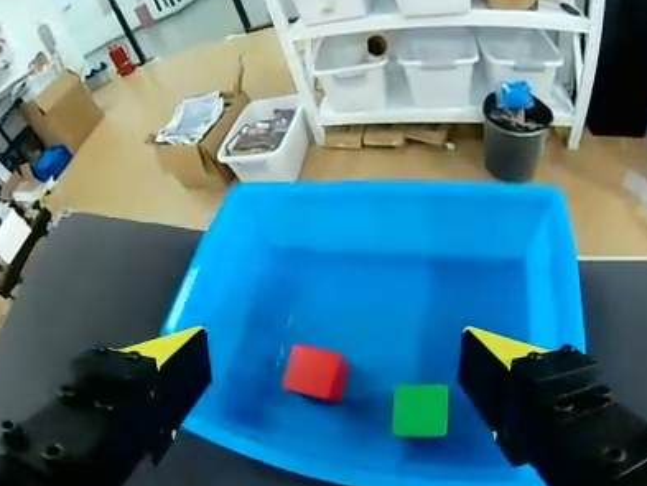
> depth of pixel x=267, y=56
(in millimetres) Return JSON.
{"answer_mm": 2267}
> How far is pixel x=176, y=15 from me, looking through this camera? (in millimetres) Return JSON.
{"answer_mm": 2834}
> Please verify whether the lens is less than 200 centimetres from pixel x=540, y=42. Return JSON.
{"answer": true}
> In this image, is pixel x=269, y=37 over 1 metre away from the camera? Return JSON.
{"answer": true}
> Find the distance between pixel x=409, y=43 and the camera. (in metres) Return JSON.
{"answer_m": 1.106}
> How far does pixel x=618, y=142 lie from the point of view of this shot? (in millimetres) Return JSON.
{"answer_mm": 1087}
